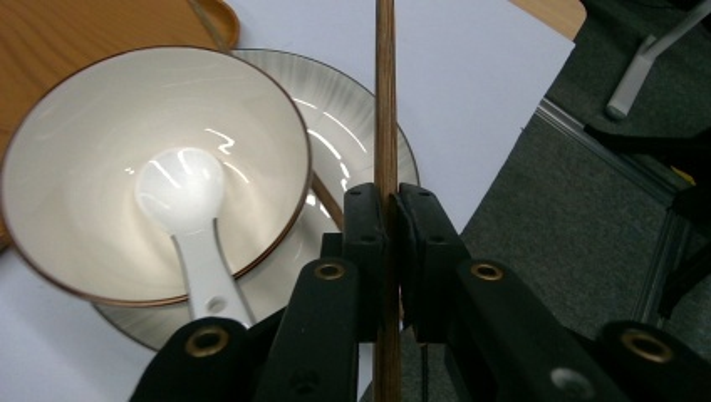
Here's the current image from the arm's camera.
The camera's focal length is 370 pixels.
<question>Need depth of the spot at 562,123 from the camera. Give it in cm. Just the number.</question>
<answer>112.8</answer>
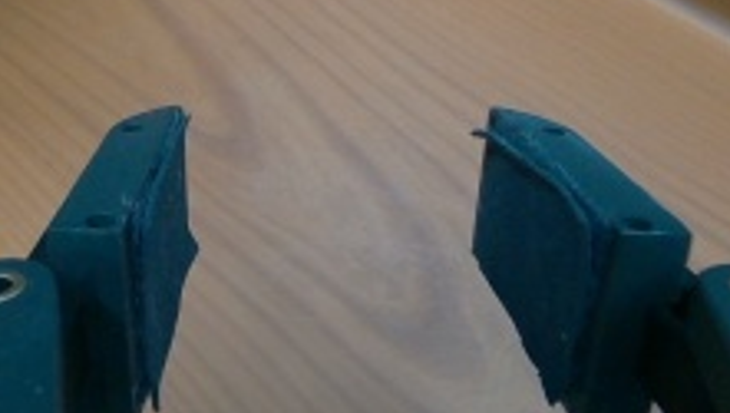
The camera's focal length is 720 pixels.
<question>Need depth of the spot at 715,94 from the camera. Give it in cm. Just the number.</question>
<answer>21.8</answer>
